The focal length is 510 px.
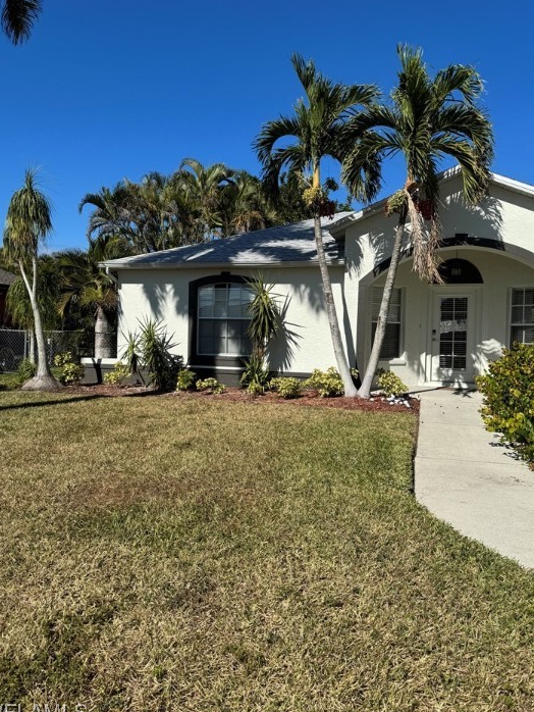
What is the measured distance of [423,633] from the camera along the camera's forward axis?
2.79m

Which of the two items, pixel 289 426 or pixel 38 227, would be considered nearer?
pixel 289 426

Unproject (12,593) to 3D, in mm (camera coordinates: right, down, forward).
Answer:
(-1538, 1432, 3078)

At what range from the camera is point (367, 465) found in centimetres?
578

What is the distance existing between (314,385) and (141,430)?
4735mm

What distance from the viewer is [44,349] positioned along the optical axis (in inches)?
474

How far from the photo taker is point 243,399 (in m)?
10.9

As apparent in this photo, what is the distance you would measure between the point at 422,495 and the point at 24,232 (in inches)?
403

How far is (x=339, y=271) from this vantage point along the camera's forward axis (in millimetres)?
11571

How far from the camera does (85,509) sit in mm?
4378

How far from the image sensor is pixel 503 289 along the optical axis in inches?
465

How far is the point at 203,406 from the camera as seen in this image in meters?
9.94

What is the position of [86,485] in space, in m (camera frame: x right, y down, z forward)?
(-1.79, 1.27, 5.02)

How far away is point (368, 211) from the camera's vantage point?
1076cm

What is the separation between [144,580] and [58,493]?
1929 millimetres

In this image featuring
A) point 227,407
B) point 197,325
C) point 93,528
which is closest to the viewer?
point 93,528

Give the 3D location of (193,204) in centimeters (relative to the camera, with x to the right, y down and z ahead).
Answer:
(-390, -798, 2652)

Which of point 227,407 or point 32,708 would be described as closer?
point 32,708

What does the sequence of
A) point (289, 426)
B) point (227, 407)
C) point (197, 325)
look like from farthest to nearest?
point (197, 325) > point (227, 407) > point (289, 426)

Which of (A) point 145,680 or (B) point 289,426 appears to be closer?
(A) point 145,680

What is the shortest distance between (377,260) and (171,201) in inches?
700

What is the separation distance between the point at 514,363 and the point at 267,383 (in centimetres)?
595

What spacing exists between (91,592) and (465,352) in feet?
36.2
